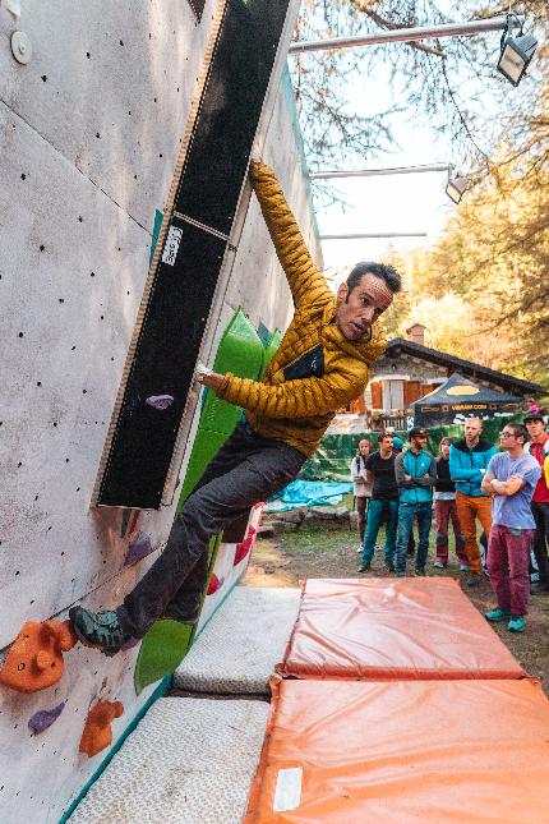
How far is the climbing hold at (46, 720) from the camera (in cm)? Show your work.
Edge pixels: (28, 729), (65, 701)
Actual span: about 15.7 cm
Apparent span = sqrt((65 - 28)^2 + (729 - 701)^2) = 46 px
Focal length: about 550 px
Distance from the camera = focal length * actual span / apparent span = 550 * 15.7 / 46 = 187.7 cm
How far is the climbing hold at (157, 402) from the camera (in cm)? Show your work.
Edge pixels: (145, 400), (173, 400)
Actual span: about 10.7 cm
Apparent span = 173 - 145 = 28 px
Distance from the camera = focal length * actual span / apparent span = 550 * 10.7 / 28 = 210.2 cm
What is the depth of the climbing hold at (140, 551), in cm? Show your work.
Edge pixels: (123, 564), (153, 544)
Actual span: about 17.1 cm
Apparent span = sqrt((153 - 123)^2 + (564 - 544)^2) = 36 px
Distance from the camera = focal length * actual span / apparent span = 550 * 17.1 / 36 = 261.2 cm
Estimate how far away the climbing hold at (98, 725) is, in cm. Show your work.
Edge pixels: (111, 700), (88, 758)
Actual span: about 26.5 cm
Apparent span = sqrt((111 - 88)^2 + (758 - 700)^2) = 62 px
Distance from the camera = focal length * actual span / apparent span = 550 * 26.5 / 62 = 235.1 cm
